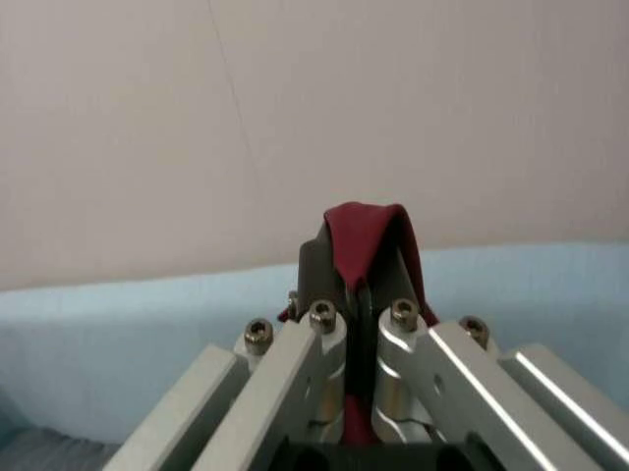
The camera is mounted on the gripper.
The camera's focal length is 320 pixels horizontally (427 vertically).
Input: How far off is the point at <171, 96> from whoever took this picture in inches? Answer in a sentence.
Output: From the viewpoint of this photo, the point at <171, 96> is 23.9 inches away.
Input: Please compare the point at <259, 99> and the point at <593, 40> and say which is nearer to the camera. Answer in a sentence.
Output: From the camera's viewpoint, the closer of the point at <259, 99> and the point at <593, 40> is the point at <593, 40>.
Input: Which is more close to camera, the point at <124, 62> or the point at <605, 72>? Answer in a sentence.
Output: Between the point at <124, 62> and the point at <605, 72>, the lens is nearest to the point at <605, 72>.
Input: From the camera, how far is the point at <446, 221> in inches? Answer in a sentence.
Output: The estimated depth of the point at <446, 221> from the camera is 22.6 inches.
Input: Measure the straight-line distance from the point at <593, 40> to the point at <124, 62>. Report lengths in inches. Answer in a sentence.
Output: A straight line from the point at <593, 40> to the point at <124, 62> would be 29.9 inches long.
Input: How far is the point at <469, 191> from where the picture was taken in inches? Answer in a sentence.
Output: The camera's distance to the point at <469, 191> comes out to 21.4 inches.
